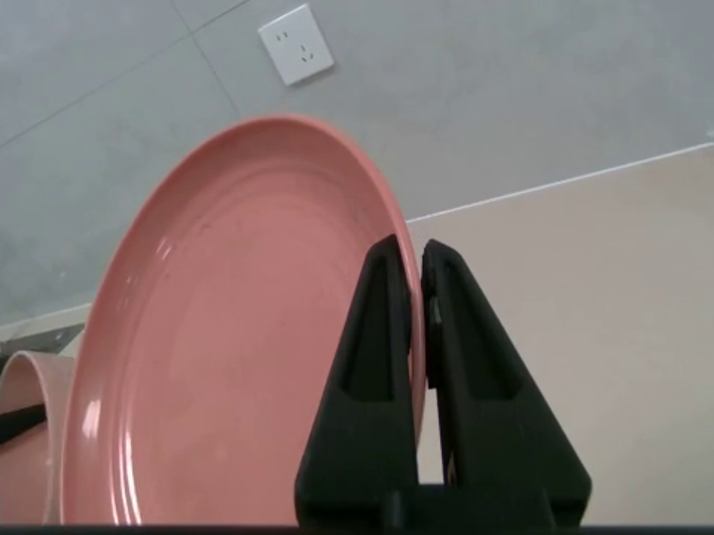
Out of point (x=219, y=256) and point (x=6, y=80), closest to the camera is point (x=219, y=256).
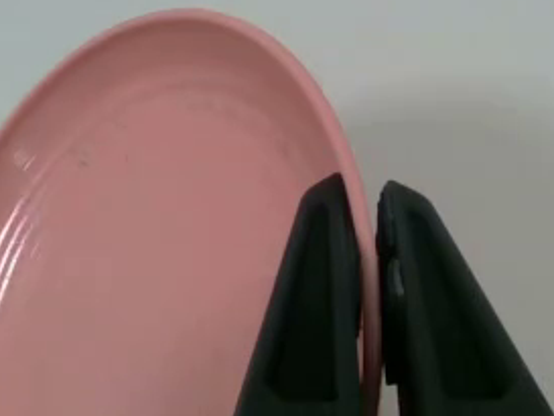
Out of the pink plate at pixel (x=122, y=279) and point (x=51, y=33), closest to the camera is the pink plate at pixel (x=122, y=279).
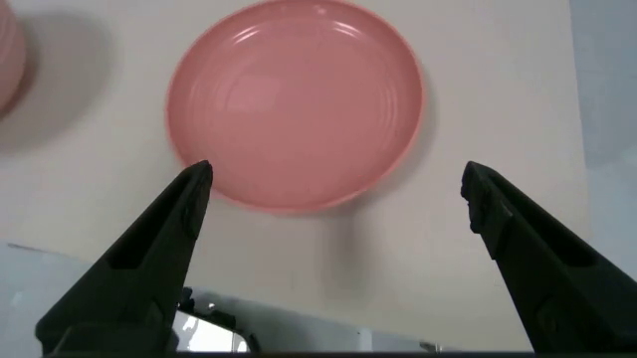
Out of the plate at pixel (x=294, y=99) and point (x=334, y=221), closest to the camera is point (x=334, y=221).
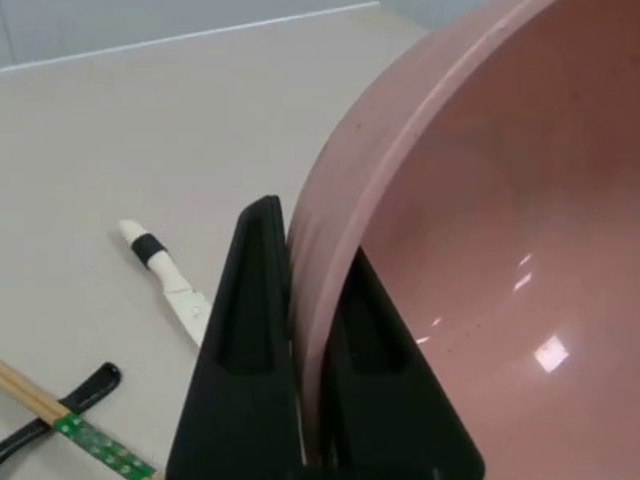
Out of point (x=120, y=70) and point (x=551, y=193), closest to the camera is point (x=551, y=193).
